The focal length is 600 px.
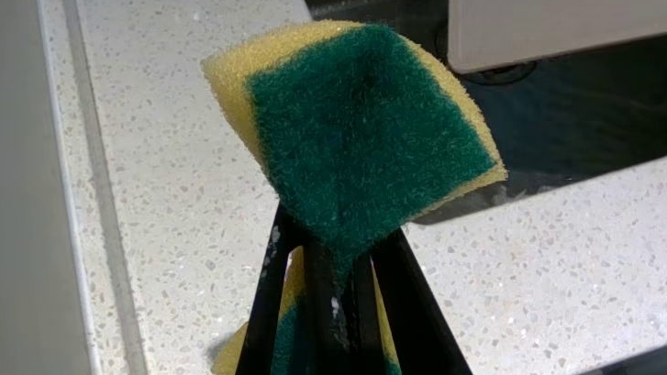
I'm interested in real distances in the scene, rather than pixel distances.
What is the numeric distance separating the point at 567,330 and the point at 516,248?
0.142ft

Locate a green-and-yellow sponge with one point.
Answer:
[361,135]

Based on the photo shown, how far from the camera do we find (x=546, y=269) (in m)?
0.289

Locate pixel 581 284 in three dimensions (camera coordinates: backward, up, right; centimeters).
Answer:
(-28.6, -4.6, 11.4)

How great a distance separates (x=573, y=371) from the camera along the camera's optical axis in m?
0.265

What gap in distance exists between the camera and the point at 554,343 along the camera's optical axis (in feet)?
0.886

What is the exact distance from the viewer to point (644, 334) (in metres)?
0.276

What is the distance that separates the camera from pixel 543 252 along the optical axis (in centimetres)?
29.3

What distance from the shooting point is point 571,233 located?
11.77 inches

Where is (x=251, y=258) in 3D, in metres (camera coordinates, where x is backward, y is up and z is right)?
(-0.292, -0.035, -0.041)

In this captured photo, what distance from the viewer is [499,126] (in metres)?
0.672

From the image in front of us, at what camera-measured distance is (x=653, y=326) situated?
0.278m

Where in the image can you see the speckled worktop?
[167,70]
